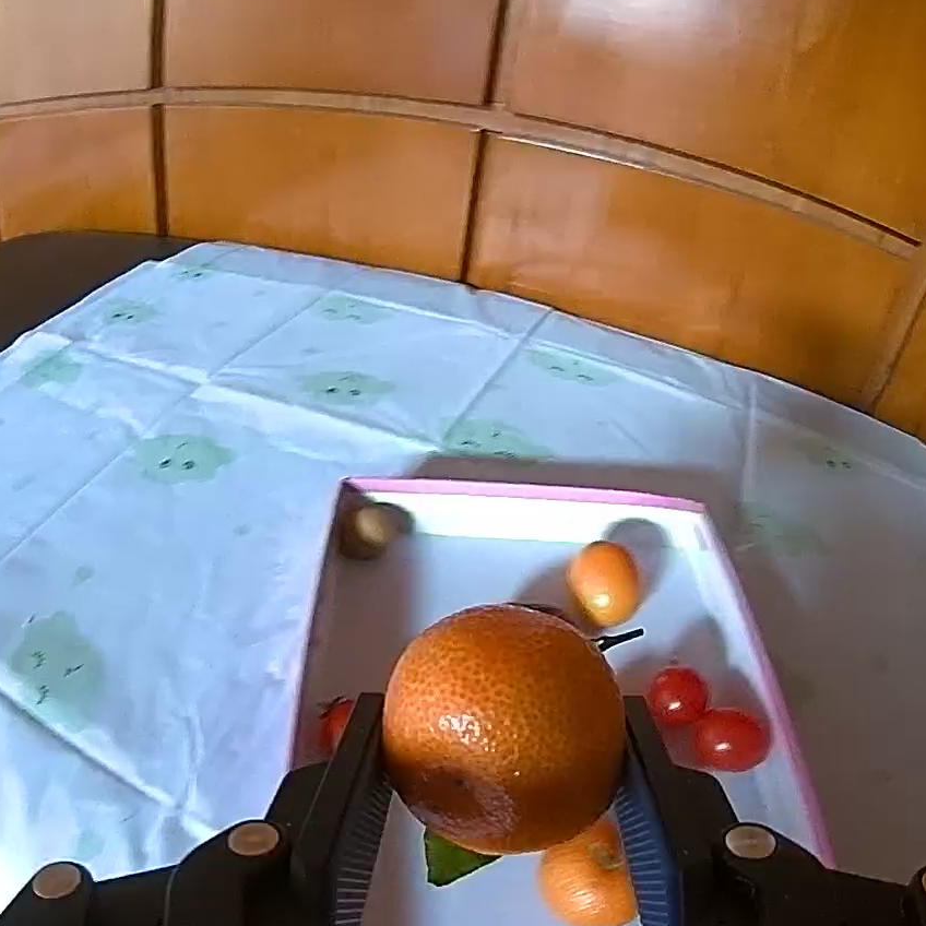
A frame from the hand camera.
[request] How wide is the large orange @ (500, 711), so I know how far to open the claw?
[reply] 3.7 cm.
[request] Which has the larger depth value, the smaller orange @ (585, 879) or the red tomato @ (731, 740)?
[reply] The red tomato.
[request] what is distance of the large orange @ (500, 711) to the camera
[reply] 9.4 cm.
